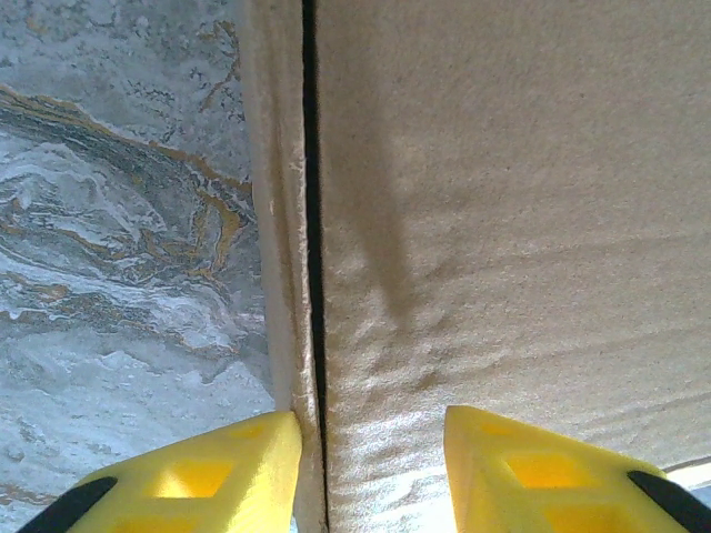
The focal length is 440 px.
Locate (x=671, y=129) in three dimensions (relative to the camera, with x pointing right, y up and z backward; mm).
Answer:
(96, 42, -133)

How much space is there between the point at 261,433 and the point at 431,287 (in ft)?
0.240

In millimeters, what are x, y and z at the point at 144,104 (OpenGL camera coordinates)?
(-50, 38, -101)

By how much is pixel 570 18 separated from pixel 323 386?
0.411ft

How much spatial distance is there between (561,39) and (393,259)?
0.073 m

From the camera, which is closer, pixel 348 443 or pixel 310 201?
pixel 310 201

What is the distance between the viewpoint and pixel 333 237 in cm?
11.8

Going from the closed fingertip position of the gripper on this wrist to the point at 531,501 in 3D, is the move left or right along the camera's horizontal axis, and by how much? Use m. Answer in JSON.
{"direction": "right", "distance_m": 0.021}

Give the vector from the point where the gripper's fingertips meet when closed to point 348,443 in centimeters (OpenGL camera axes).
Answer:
(-0.6, -2.7, -5.9)

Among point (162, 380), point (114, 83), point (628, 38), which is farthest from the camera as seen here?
point (162, 380)

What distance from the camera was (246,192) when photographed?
0.117 metres

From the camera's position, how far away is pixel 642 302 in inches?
6.35

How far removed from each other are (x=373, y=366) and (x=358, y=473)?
0.048m

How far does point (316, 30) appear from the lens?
97 millimetres

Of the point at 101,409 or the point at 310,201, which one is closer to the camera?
the point at 310,201

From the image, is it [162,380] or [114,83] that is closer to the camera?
[114,83]

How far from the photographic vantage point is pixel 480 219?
0.129 metres

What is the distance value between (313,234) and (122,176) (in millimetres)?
49

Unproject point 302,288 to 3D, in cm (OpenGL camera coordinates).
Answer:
(-1.5, -0.5, -11.0)

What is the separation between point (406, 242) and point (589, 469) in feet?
0.246

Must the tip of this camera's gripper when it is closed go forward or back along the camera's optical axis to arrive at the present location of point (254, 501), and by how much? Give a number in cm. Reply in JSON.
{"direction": "back", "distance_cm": 2.9}

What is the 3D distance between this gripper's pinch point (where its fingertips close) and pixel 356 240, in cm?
5.1

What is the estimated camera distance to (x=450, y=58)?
108 millimetres

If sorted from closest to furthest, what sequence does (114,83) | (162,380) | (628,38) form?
1. (114,83)
2. (628,38)
3. (162,380)

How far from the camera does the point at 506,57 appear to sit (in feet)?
0.364

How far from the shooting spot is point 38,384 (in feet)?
0.417

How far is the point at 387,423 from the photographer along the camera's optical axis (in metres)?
0.154
